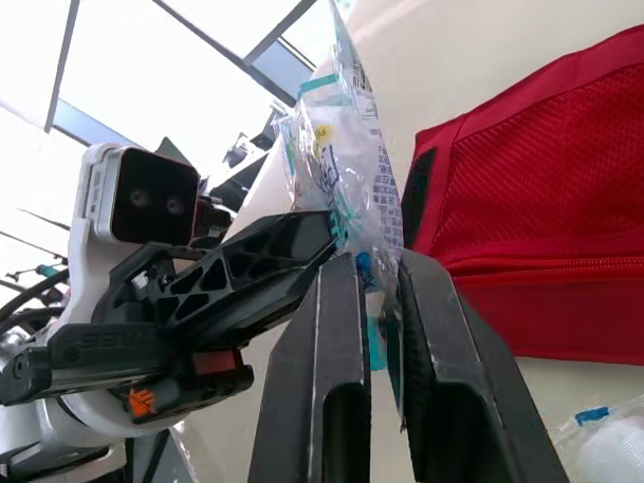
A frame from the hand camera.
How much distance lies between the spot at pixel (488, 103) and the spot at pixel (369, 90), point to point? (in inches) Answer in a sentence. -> Going straight from the spot at pixel (488, 103) to the spot at pixel (369, 90) covers 8 inches.
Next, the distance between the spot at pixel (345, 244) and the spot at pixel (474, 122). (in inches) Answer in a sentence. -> distance from the spot at pixel (345, 244) to the spot at pixel (474, 122) is roughly 9 inches
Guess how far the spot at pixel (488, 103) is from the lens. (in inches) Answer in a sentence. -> The distance between the lens and the spot at pixel (488, 103) is 11 inches.
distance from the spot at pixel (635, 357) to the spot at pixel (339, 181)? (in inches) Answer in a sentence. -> From the spot at pixel (635, 357) to the spot at pixel (339, 181) it is 5 inches.
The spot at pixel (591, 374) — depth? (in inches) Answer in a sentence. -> Looking through the camera, the spot at pixel (591, 374) is about 6 inches away.
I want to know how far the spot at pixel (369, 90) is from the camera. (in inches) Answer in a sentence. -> In camera coordinates, the spot at pixel (369, 90) has a depth of 4 inches.
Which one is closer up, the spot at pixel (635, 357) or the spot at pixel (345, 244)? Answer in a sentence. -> When the spot at pixel (635, 357) and the spot at pixel (345, 244) are compared by distance to the camera, the closer is the spot at pixel (345, 244).
